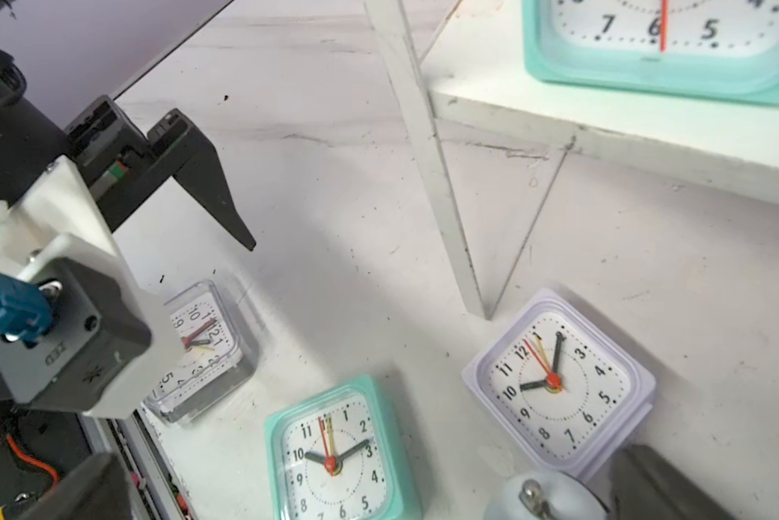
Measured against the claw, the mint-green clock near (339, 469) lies left.
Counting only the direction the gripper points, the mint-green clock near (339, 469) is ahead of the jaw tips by 9 centimetres.
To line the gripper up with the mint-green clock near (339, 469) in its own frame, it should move 1 centimetre to the left and 12 centimetres down.
